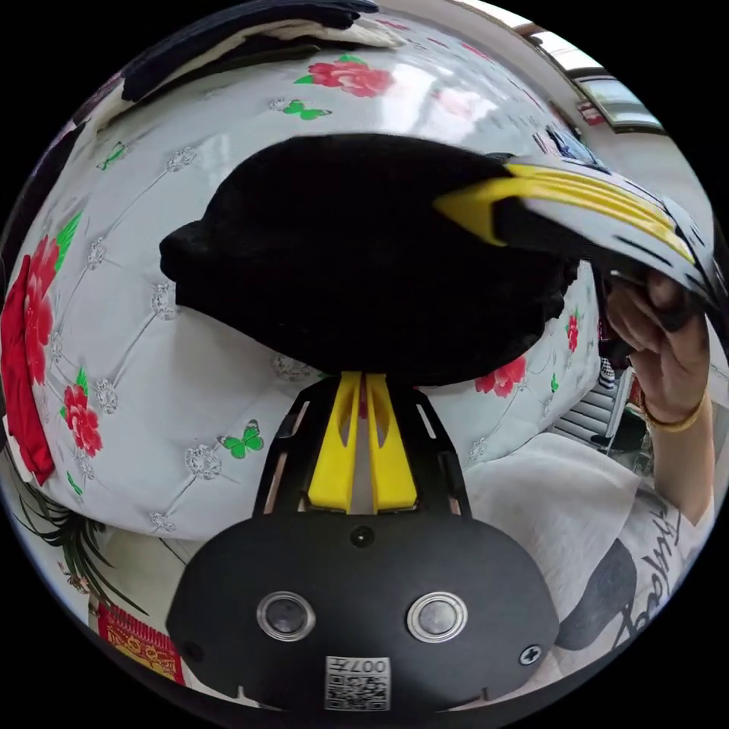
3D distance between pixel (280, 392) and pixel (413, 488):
139 millimetres
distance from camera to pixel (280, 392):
169 millimetres
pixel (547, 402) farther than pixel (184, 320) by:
180 millimetres
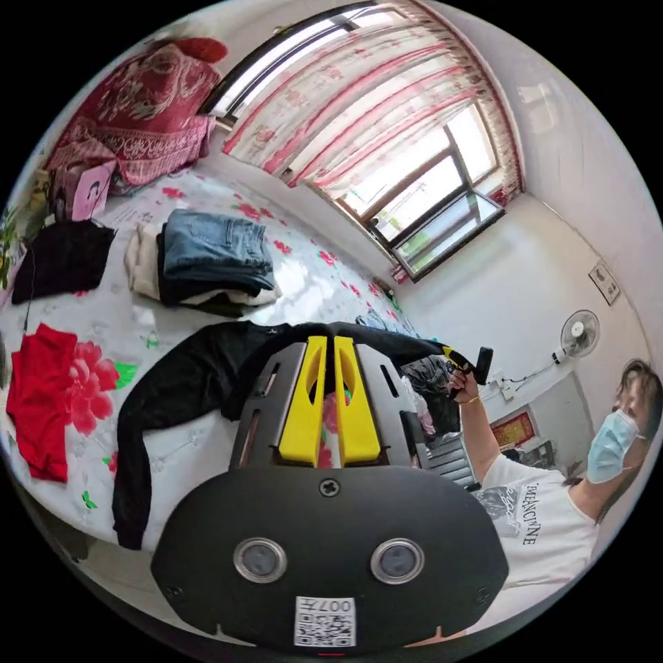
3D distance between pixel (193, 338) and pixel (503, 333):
2561 millimetres
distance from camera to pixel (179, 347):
426 millimetres
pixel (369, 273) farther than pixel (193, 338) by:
2019 millimetres
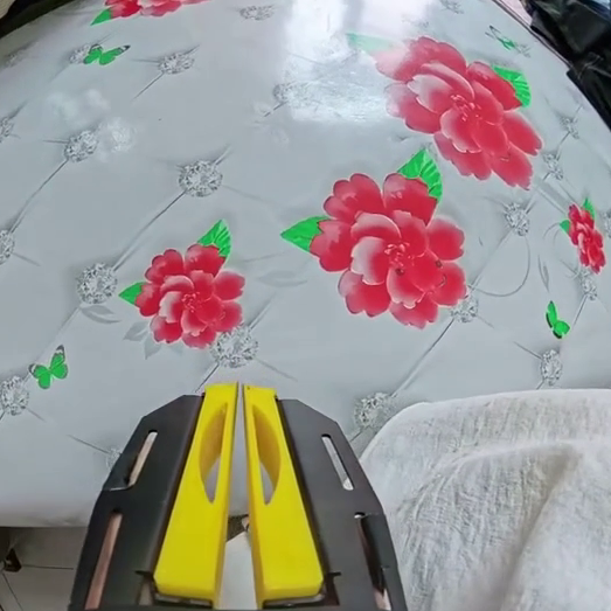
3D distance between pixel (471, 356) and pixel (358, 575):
252 millimetres
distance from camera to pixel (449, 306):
272 millimetres
